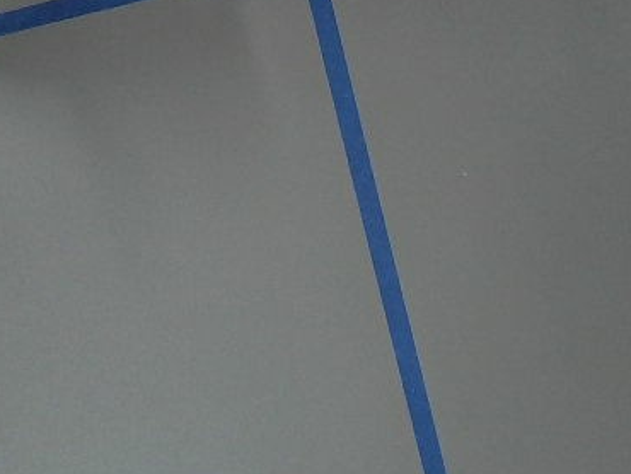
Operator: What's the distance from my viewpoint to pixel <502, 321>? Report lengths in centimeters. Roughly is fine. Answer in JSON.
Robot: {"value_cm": 36}
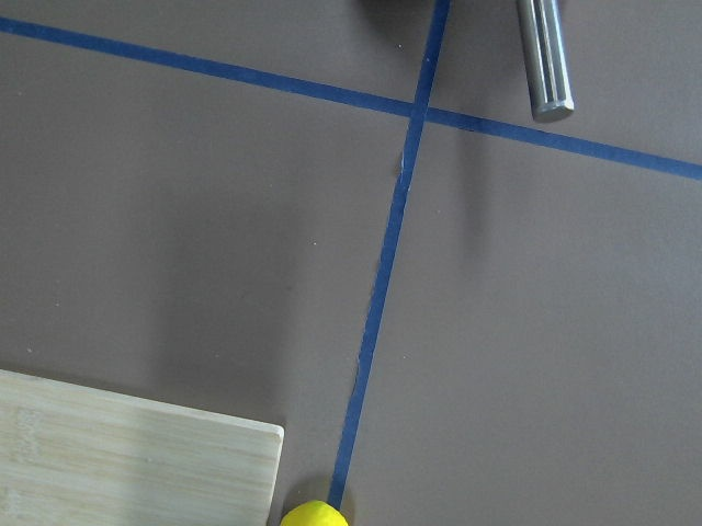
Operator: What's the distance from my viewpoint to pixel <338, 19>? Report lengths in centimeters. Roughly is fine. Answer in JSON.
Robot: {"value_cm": 35}
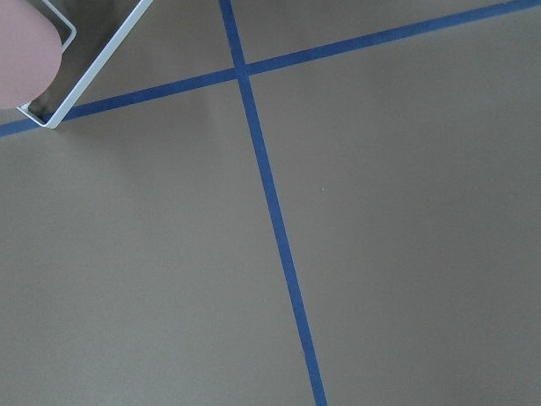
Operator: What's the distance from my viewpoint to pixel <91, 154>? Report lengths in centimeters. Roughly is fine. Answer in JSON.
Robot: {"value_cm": 36}
